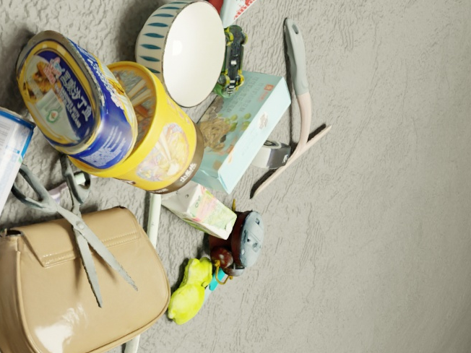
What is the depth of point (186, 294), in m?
0.926
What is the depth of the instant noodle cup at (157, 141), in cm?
69.2
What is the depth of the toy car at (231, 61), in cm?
85.0
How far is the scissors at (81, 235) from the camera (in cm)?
65.6
